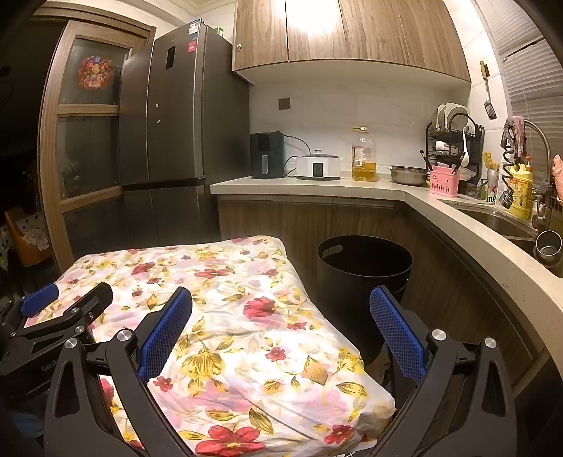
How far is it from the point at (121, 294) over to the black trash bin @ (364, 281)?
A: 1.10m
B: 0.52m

B: 0.52m

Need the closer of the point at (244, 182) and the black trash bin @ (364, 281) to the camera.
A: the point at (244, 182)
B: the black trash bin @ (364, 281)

B: the black trash bin @ (364, 281)

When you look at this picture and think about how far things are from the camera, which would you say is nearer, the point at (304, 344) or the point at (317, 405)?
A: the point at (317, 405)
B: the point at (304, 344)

A: the point at (317, 405)

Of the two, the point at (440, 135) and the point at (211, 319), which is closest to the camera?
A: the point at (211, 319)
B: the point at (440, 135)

A: the point at (211, 319)

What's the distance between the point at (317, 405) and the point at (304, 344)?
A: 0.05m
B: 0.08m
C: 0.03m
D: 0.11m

D: 0.11m

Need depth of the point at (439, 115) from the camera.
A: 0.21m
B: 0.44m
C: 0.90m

C: 0.90m

